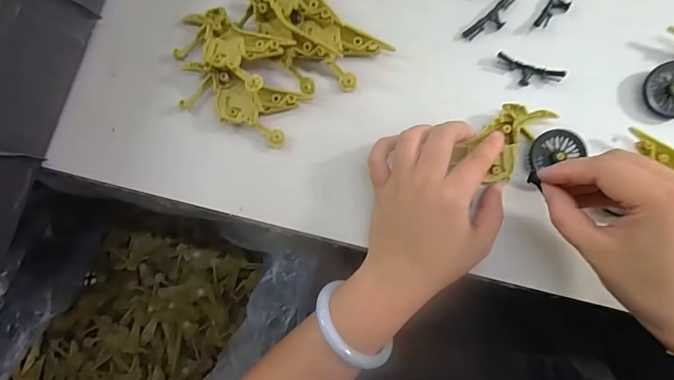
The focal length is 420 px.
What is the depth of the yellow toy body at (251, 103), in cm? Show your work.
Opposite edges: (185, 63), (307, 101)
Physical size ≈ 10.1 cm
Size in the image = √((307 - 185)² + (101 - 63)²) = 128 px
Distance from the camera = focal length · physical size / size in the image = 420 · 10.1 / 128 = 33.1 cm
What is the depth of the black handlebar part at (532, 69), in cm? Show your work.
Opposite edges: (496, 55), (565, 76)
Physical size ≈ 5.3 cm
Size in the image = √((565 - 496)² + (76 - 55)²) = 72 px
Distance from the camera = focal length · physical size / size in the image = 420 · 5.3 / 72 = 30.9 cm
